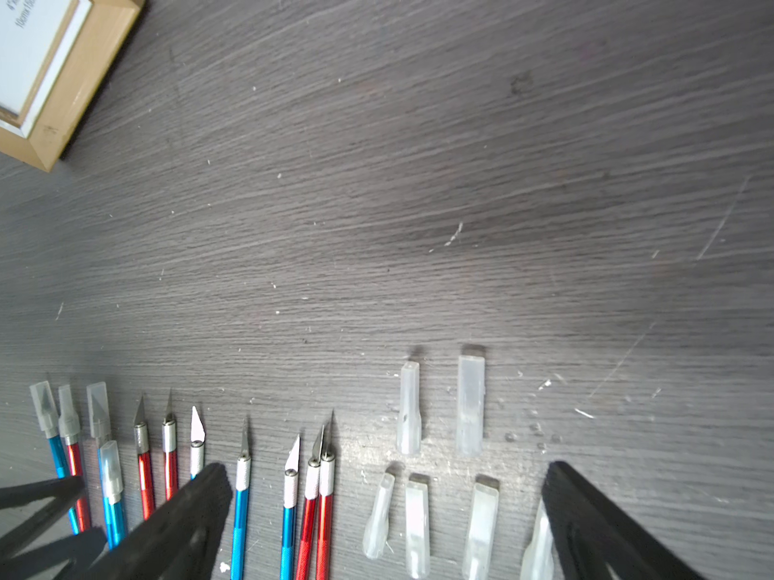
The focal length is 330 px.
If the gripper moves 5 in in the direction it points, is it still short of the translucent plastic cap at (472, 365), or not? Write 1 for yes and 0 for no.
0
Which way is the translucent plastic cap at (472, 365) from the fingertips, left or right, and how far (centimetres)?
Lining my fingers up with the translucent plastic cap at (472, 365) takes a sideways move of 3.5 cm to the right.
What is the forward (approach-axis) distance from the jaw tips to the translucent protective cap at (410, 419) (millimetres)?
The along-axis distance from the fingertips to the translucent protective cap at (410, 419) works out to 54 mm.
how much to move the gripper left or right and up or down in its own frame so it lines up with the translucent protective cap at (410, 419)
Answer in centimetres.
To line the gripper up with the translucent protective cap at (410, 419) in its own frame, it should move 0.7 cm to the right and 3.6 cm down.
